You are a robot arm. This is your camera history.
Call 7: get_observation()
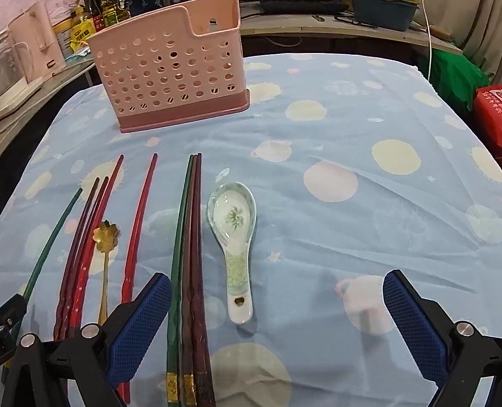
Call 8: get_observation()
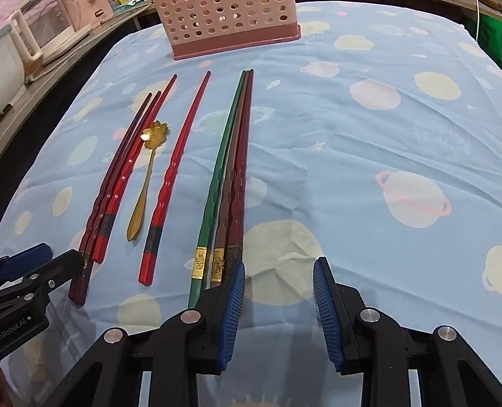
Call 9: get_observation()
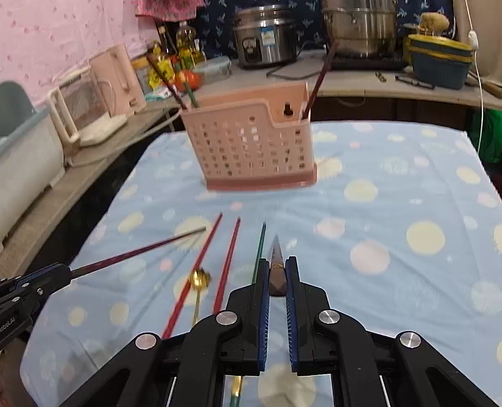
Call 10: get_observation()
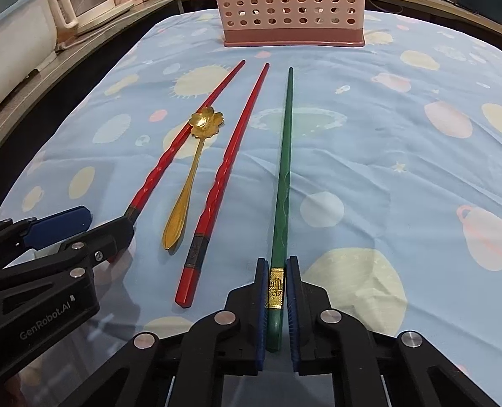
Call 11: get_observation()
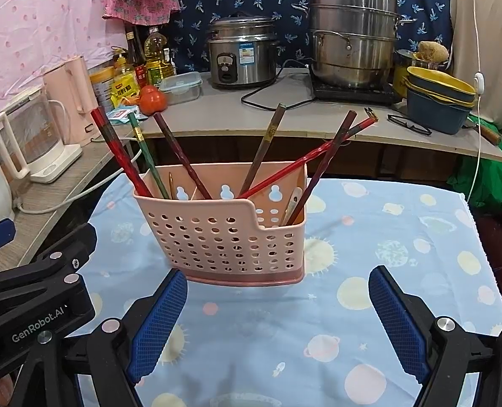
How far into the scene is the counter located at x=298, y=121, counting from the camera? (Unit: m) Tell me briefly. Depth: 0.630 m.
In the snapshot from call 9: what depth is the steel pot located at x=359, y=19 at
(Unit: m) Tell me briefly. 0.623 m, roughly.
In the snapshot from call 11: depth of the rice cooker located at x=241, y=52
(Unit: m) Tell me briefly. 0.757 m, roughly.
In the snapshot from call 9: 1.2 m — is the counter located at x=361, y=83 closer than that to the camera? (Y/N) Y
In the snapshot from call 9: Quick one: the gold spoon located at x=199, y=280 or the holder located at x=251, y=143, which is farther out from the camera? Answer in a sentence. It's the holder.
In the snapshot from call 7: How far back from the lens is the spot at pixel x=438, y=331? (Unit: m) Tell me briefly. About 0.058 m.
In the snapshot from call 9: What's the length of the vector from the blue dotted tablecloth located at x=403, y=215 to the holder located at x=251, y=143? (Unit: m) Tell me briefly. Around 0.234 m.
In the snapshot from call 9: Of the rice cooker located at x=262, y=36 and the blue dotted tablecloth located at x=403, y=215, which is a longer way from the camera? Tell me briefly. The rice cooker, I'd say.
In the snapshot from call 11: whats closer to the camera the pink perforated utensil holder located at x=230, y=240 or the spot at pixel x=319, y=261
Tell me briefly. The pink perforated utensil holder located at x=230, y=240.
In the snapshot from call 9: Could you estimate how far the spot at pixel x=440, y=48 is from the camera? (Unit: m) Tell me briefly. 0.487 m or so.
